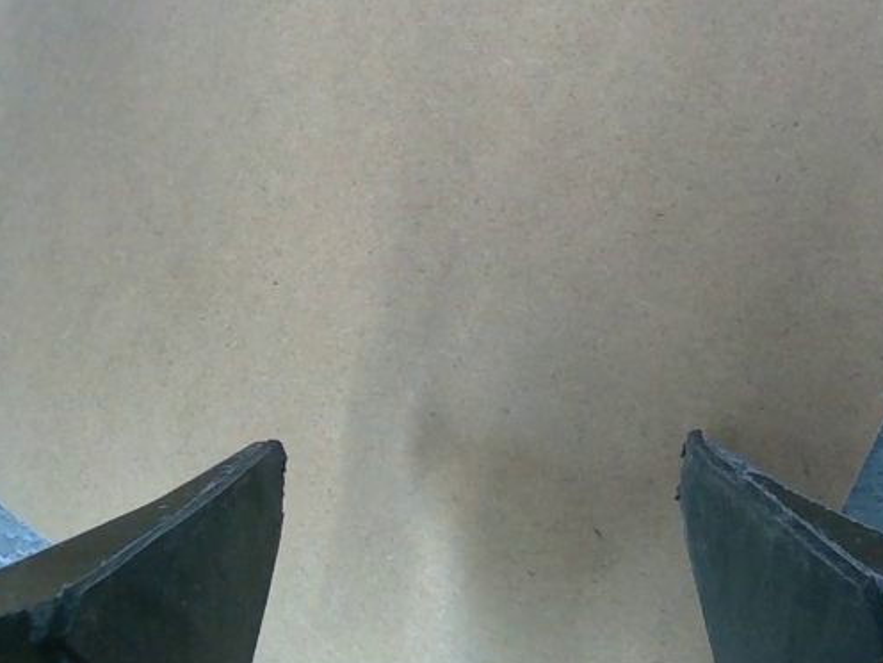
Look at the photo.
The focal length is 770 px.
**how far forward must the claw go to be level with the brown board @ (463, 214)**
2.3 in

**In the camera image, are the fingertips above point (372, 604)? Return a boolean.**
true

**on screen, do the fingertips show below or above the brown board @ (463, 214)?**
below

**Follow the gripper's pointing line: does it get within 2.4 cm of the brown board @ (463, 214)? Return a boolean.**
true

